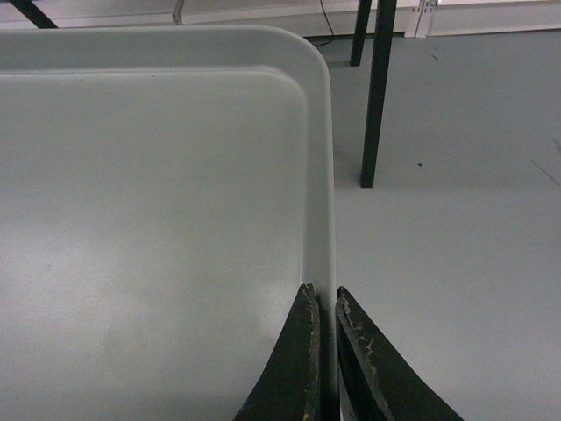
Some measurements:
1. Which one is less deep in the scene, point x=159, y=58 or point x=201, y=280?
point x=201, y=280
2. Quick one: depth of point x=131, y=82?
approximately 6.0 in
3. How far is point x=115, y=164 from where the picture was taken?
approximately 5.3 in
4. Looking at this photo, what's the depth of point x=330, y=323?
approximately 3.5 in
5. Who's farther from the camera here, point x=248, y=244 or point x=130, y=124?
point x=130, y=124
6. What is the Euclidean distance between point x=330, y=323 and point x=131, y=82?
approximately 5.3 in
